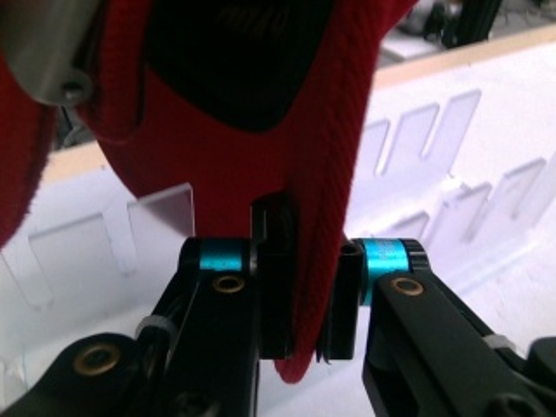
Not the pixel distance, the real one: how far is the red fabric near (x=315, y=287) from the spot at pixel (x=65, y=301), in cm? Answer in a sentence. Measured in 3D, the distance from the red fabric near (x=315, y=287) to the spot at pixel (x=65, y=301) is 13.6 centimeters.
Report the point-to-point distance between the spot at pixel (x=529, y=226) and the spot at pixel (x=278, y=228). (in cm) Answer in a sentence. The segment joining the spot at pixel (x=529, y=226) and the spot at pixel (x=278, y=228) has a length of 21.5 centimeters.
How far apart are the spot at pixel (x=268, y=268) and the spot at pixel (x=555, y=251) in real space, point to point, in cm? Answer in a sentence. The direct distance between the spot at pixel (x=268, y=268) and the spot at pixel (x=555, y=251) works out to 22.9 centimeters.
